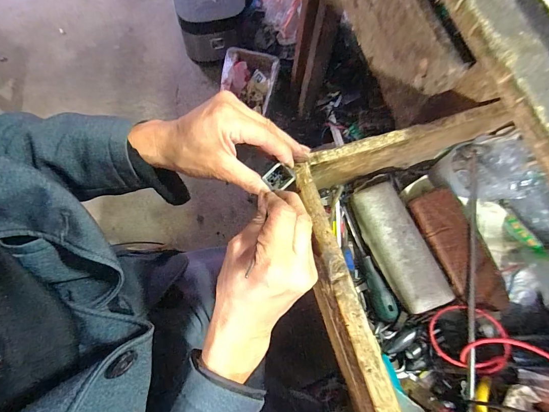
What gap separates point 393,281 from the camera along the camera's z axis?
1.182ft

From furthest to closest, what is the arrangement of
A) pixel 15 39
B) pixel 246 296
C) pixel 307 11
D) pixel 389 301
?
pixel 15 39 > pixel 307 11 > pixel 389 301 > pixel 246 296

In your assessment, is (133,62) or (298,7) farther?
(133,62)

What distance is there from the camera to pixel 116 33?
128.9 centimetres

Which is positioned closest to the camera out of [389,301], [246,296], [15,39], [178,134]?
[246,296]

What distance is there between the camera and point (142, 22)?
4.212 feet

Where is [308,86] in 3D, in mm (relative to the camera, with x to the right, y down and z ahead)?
(102, -360, 932)

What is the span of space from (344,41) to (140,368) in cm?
84.7

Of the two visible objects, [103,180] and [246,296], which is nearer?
[246,296]

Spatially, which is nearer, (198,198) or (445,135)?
(445,135)

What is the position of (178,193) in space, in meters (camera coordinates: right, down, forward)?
(-0.115, -0.015, 0.356)

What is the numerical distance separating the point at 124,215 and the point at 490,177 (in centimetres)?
100.0

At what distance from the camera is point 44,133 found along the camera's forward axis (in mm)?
296

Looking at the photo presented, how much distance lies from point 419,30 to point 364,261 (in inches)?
11.40

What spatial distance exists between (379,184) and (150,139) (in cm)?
26.8

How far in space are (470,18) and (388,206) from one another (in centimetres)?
19.2

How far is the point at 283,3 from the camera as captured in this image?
108.4 cm

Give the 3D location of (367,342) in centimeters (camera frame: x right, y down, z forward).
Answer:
(8.0, 11.8, 26.8)

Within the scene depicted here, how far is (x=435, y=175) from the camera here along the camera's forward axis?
404mm

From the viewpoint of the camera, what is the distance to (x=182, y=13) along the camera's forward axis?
108.1 centimetres

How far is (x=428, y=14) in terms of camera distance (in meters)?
0.375

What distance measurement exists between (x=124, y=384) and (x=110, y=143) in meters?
0.213

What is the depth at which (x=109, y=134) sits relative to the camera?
293mm
